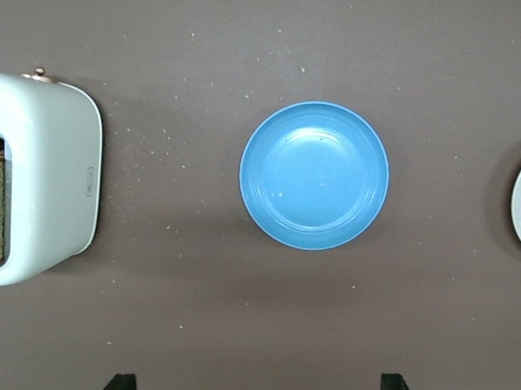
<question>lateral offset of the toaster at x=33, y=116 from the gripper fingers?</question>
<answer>left by 241 mm</answer>
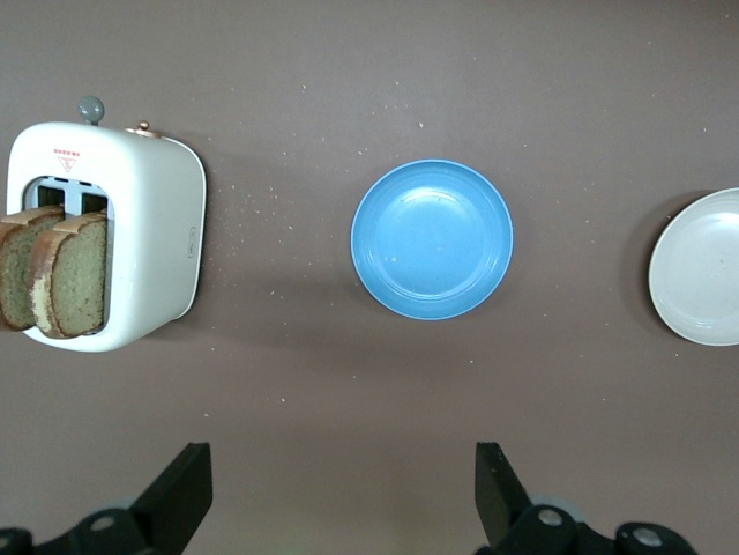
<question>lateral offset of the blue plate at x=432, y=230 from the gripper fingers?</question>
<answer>right by 84 mm</answer>
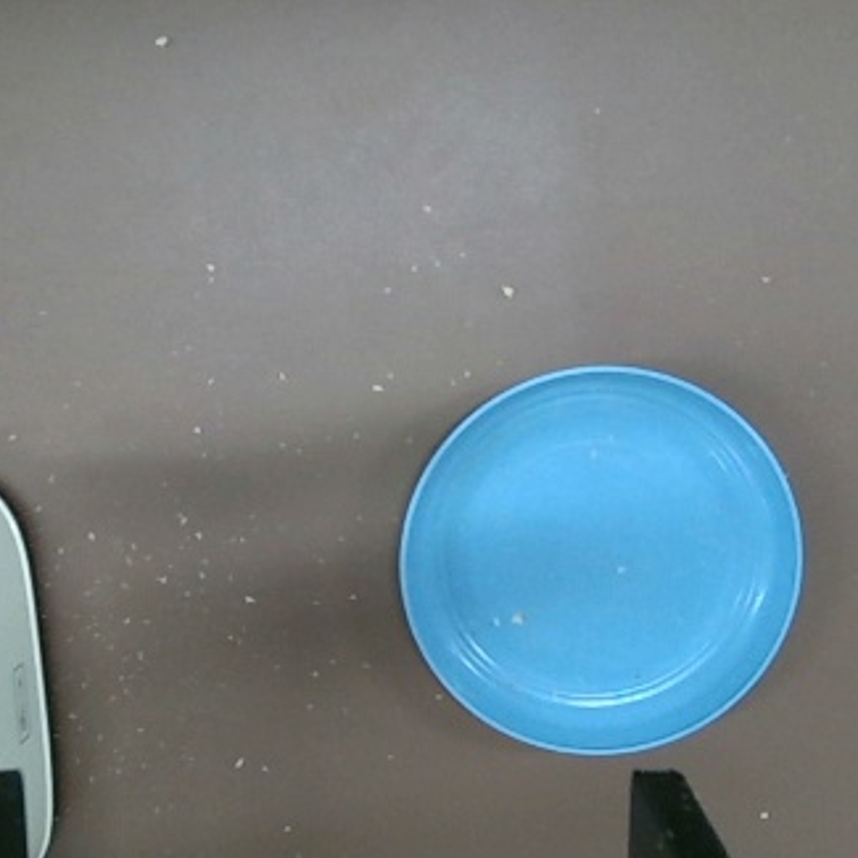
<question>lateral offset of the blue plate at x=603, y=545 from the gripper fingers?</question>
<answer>right by 115 mm</answer>
